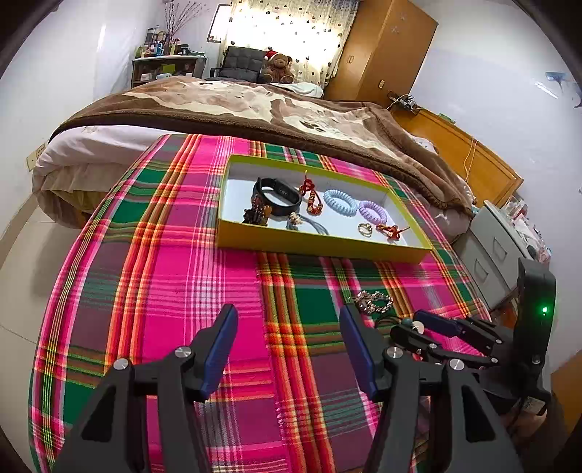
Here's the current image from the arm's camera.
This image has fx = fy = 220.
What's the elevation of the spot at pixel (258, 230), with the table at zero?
Around 2.7 cm
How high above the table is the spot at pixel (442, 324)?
Around 2.7 cm
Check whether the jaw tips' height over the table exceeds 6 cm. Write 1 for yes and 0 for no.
0
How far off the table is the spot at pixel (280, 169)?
Around 1.8 cm
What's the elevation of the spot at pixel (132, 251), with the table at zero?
Around 0.0 cm
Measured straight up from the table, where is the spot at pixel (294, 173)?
Around 1.5 cm
